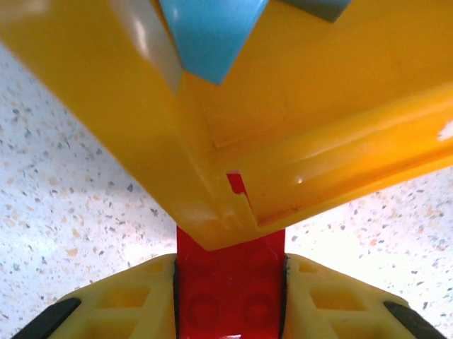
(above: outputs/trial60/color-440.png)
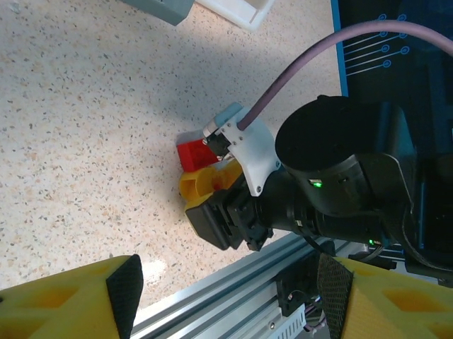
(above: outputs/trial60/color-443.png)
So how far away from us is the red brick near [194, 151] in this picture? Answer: 30.9 centimetres
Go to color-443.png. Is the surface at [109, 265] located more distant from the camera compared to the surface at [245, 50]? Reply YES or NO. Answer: NO
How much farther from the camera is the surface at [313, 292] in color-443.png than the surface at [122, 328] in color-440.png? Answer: 41.3 centimetres
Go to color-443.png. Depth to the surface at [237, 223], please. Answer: 24.4 centimetres
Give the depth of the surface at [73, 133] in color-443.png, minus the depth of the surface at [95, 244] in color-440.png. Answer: 11.2 centimetres
